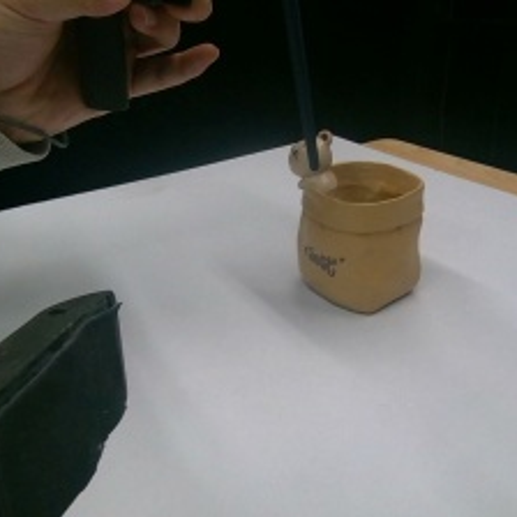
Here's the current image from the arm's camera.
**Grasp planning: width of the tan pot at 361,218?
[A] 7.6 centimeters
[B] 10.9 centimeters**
A

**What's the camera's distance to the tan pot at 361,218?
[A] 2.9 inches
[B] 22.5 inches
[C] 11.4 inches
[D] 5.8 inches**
C

